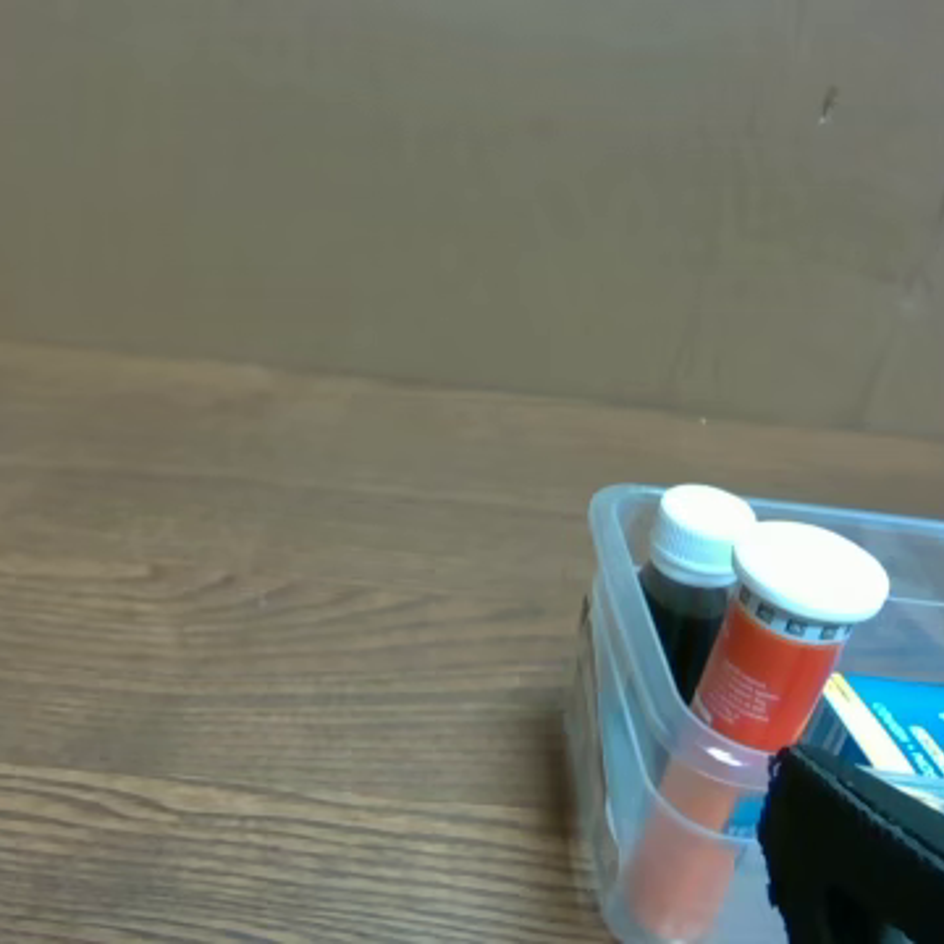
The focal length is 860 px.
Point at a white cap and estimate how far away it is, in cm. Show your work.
Position in the image: (704, 520)
Opposite edges: (683, 584), (714, 489)
Span in the image = sqrt((714 - 683)^2 + (584 - 489)^2) = 100 px
Real span ≈ 3.3 cm
Depth = focal length * real span / span in the image = 860 * 3.3 / 100 = 28.4 cm
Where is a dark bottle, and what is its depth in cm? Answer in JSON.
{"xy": [685, 578], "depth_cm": 26.4}
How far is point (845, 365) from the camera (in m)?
0.610
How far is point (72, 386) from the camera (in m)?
0.561
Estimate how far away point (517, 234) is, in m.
0.574
